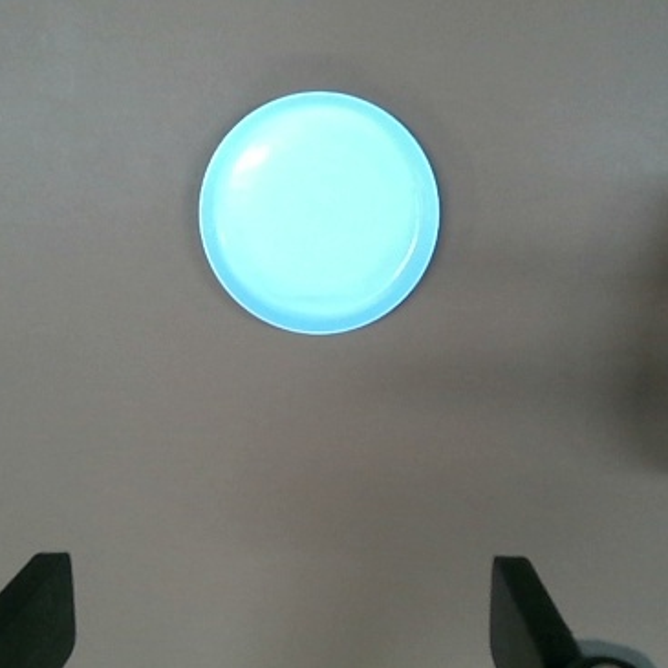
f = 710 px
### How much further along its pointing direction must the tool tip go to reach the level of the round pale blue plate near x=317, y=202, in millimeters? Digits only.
408

